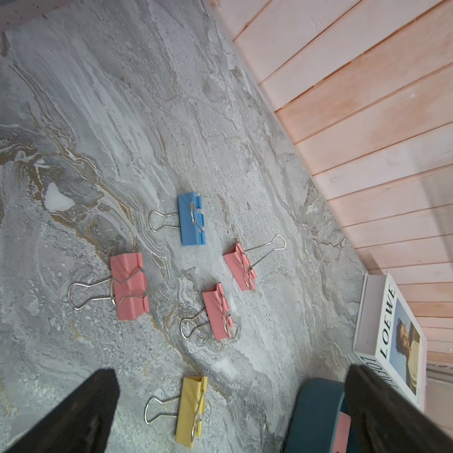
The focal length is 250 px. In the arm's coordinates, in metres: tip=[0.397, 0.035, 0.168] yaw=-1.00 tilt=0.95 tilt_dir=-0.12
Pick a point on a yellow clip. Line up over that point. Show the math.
Yellow clip: pixel (191, 411)
Where the gripper would land: (105, 328)
Error right in the image ≈ 0.075 m
Error up in the image ≈ -0.072 m
Image right, in the arm's axes = (cos(yaw), sin(yaw)) = (cos(-1.00), sin(-1.00)) = (0.540, -0.841)
Image up, in the arm's axes = (-sin(yaw), cos(yaw)) = (0.841, 0.540)
Move = error right × image right + error up × image up = 0.075 × (0.540, -0.841) + (-0.072) × (0.841, 0.540) = (-0.020, -0.102) m
New position = tip + move = (0.397, 0.035) + (-0.020, -0.102) = (0.377, -0.067) m
Distance to move = √((-0.020)² + (-0.102)²) = 0.104 m
Lined up before the move (within 0.02 m)? 0.104 ≥ 0.02, so no
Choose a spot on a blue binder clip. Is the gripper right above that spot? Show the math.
Blue binder clip: pixel (191, 227)
Where the gripper would land: (105, 328)
Error right in the image ≈ 0.068 m
Error up in the image ≈ 0.087 m
Image right, in the arm's axes = (cos(yaw), sin(yaw)) = (cos(-1.00), sin(-1.00)) = (0.540, -0.841)
Image up, in the arm's axes = (-sin(yaw), cos(yaw)) = (0.841, 0.540)
Move = error right × image right + error up × image up = 0.068 × (0.540, -0.841) + 0.087 × (0.841, 0.540) = (0.110, -0.010) m
New position = tip + move = (0.397, 0.035) + (0.110, -0.010) = (0.507, 0.025) m
Distance to move = √(0.110² + (-0.010)²) = 0.110 m
Lined up (within 0.02 m)? 0.110 ≥ 0.02, so no
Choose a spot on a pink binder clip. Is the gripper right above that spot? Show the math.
Pink binder clip: pixel (236, 258)
Where the gripper would land: (105, 328)
Error right in the image ≈ 0.129 m
Error up in the image ≈ 0.061 m
Image right, in the arm's axes = (cos(yaw), sin(yaw)) = (cos(-1.00), sin(-1.00)) = (0.540, -0.841)
Image up, in the arm's axes = (-sin(yaw), cos(yaw)) = (0.841, 0.540)
Move = error right × image right + error up × image up = 0.129 × (0.540, -0.841) + 0.061 × (0.841, 0.540) = (0.121, -0.076) m
New position = tip + move = (0.397, 0.035) + (0.121, -0.076) = (0.518, -0.041) m
Distance to move = √(0.121² + (-0.076)²) = 0.143 m
Lined up (within 0.02 m)? 0.143 ≥ 0.02, so no
